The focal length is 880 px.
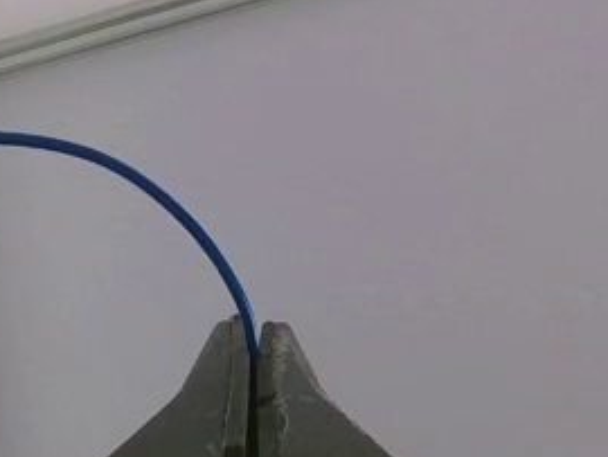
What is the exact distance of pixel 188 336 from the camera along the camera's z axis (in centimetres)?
87.7

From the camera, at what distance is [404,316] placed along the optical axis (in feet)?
2.808

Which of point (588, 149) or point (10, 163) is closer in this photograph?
point (588, 149)

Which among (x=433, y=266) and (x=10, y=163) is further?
(x=10, y=163)

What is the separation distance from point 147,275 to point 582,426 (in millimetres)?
443

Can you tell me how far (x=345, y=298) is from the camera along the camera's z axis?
0.867 meters

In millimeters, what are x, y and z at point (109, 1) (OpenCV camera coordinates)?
(-207, -241, 926)

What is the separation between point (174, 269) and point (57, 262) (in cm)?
12.7

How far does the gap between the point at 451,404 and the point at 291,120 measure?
1.072 feet

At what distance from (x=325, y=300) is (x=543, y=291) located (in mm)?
208

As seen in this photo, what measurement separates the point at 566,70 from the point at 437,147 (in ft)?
0.490

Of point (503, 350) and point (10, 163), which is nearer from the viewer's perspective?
point (503, 350)

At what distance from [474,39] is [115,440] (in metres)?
0.543

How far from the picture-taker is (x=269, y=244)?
88.9cm

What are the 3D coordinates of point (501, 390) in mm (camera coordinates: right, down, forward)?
(183, 151, 829)

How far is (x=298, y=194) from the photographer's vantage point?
0.897m

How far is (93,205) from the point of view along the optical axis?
0.920 m

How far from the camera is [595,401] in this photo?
0.816 m

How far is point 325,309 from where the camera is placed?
34.13 inches

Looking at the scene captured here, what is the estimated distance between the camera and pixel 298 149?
2.981ft

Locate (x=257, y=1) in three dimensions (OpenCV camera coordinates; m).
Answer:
(-0.051, -0.245, 0.950)
